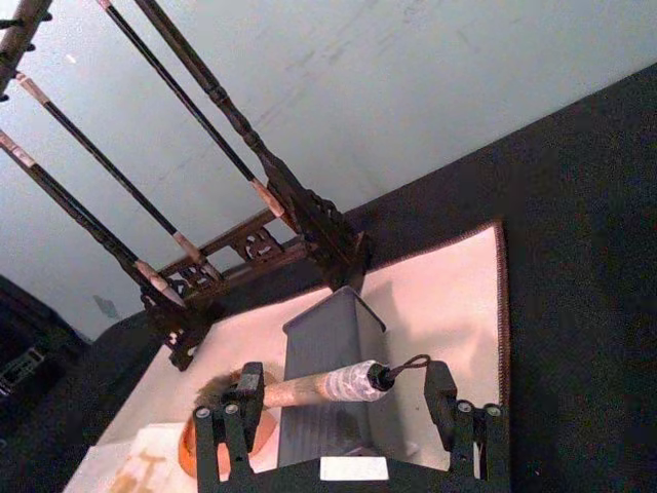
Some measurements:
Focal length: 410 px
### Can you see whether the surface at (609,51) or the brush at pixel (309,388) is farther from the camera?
The surface at (609,51)

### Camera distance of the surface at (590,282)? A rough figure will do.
228mm

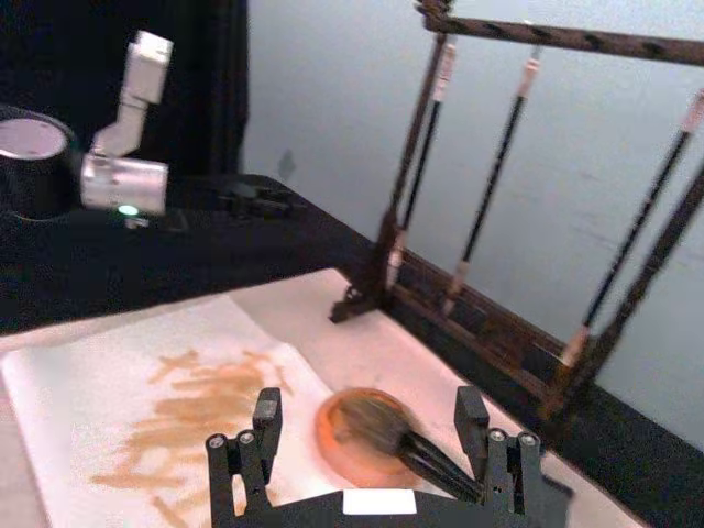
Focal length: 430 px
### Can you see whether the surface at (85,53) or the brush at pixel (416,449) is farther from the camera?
The surface at (85,53)

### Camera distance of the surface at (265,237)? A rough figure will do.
708mm

